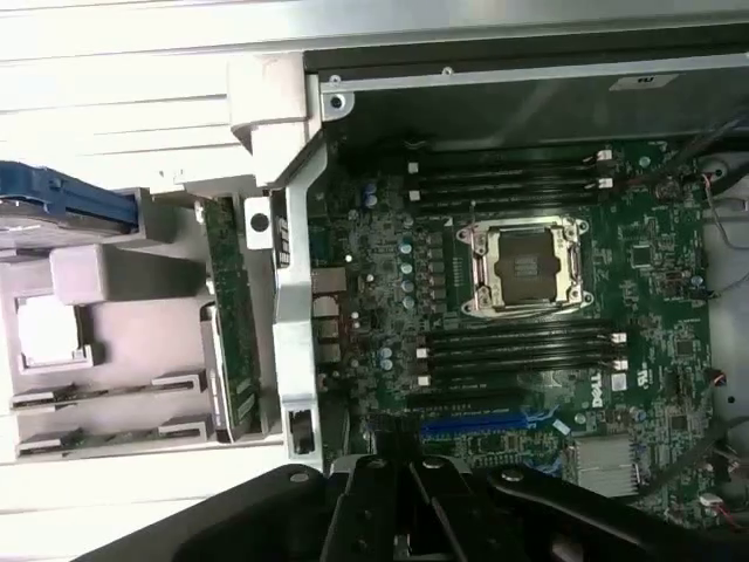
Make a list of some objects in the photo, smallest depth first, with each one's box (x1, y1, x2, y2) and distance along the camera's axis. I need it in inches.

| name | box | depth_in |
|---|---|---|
| blue expansion slot | [0, 160, 138, 227] | 9.6 |
| green circuit board card | [199, 198, 259, 441] | 11.9 |
| blue expansion slot | [420, 412, 531, 437] | 13.9 |
| black RAM slot | [418, 152, 597, 179] | 13.9 |
| black RAM slot | [420, 181, 595, 205] | 13.9 |
| black RAM slot | [428, 340, 617, 366] | 13.9 |
| black RAM slot | [418, 170, 598, 191] | 13.9 |
| black RAM slot | [417, 187, 599, 207] | 14.0 |
| silver CPU socket | [456, 215, 593, 320] | 14.0 |
| black RAM slot | [414, 190, 599, 215] | 14.0 |
| black RAM slot | [426, 327, 611, 352] | 14.0 |
| green computer motherboard | [308, 142, 714, 527] | 14.0 |
| black RAM slot | [428, 350, 620, 378] | 14.0 |
| black RAM slot | [426, 318, 613, 341] | 14.0 |
| black RAM slot | [406, 388, 529, 411] | 14.1 |

